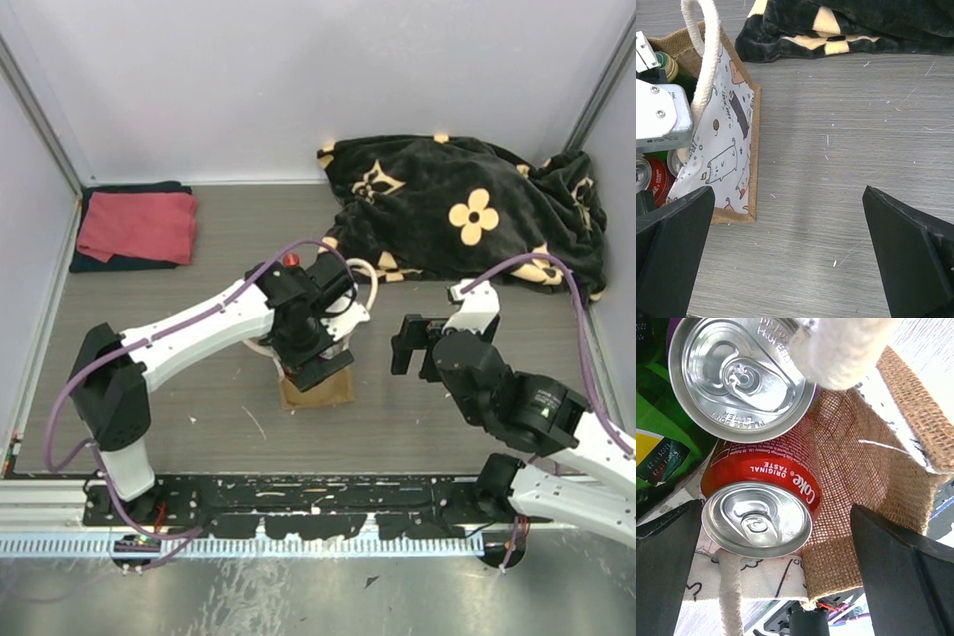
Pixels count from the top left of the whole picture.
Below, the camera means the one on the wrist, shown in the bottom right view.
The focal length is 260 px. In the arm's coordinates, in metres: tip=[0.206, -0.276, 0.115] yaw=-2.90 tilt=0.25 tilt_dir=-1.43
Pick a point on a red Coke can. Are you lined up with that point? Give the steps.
Red Coke can: pixel (760, 498)
Spot straight below the gripper: (776, 505)
Offset right in the image ≈ -0.008 m
Offset up in the image ≈ 0.026 m
Image right, in the arm's axes = (cos(yaw), sin(yaw)) = (cos(-2.90), sin(-2.90)) = (-0.971, -0.239)
Image up, in the arm's axes = (-sin(yaw), cos(yaw)) = (0.239, -0.971)
Move = offset right · image right + offset up · image up = -0.008 · (-0.971, -0.239) + 0.026 · (0.239, -0.971) = (0.014, -0.023) m
Goal = tip + move = (0.206, -0.276) + (0.014, -0.023) = (0.220, -0.299) m
Distance to move = √(0.014² + (-0.023)²) = 0.027 m
Lined up (within 0.02 m)? 0.027 ≥ 0.02, so no
